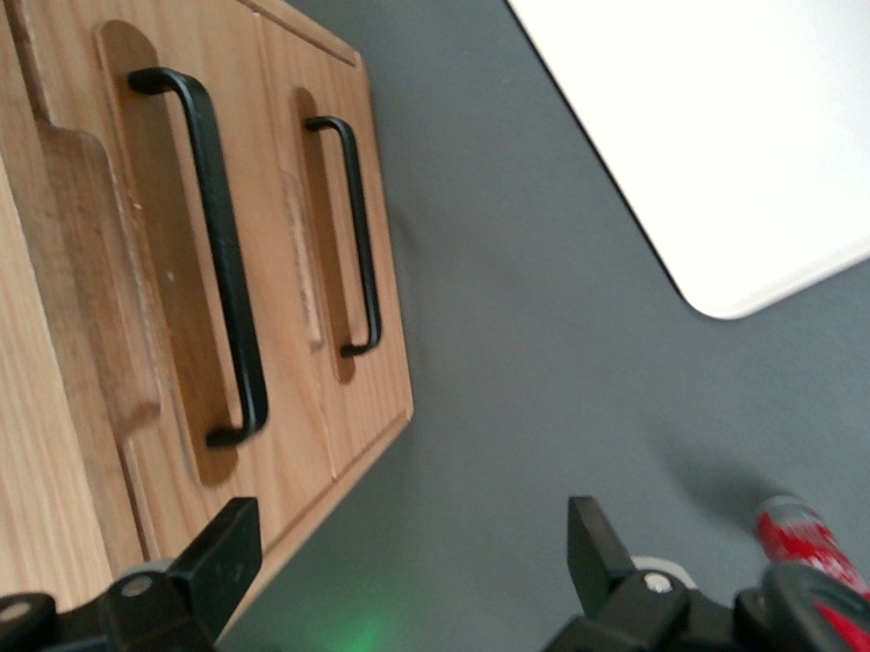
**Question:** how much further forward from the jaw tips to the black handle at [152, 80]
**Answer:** About 8.2 centimetres, forward only.

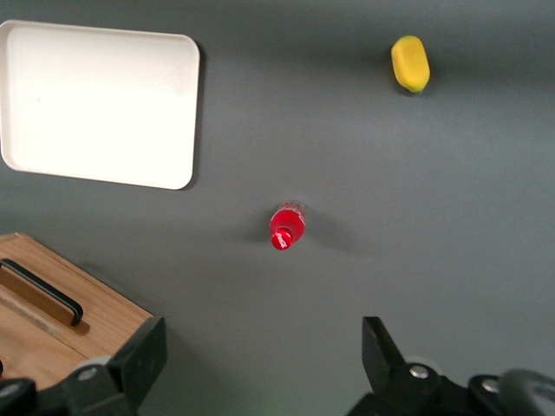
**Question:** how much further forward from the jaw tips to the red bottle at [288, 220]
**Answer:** About 32.3 centimetres, forward only.

